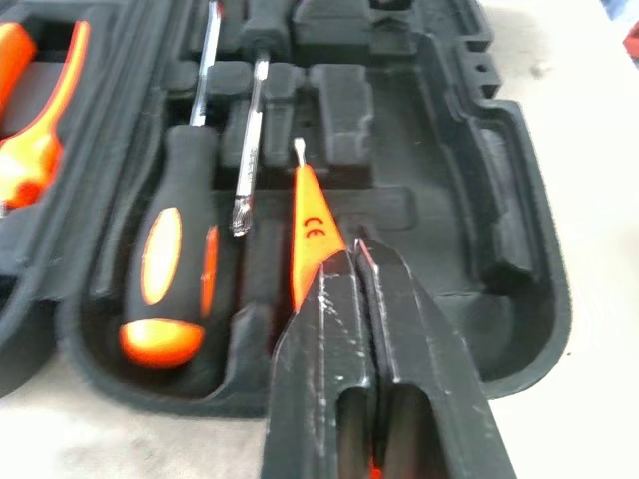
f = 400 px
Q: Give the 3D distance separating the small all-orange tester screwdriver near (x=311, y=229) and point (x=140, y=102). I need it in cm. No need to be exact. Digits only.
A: 8
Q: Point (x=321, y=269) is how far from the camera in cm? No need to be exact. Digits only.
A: 8
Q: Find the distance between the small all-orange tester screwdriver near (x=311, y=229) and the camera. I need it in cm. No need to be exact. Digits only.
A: 11
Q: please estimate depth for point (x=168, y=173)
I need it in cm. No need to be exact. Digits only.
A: 12
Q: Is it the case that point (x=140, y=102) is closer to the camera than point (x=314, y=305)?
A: No.
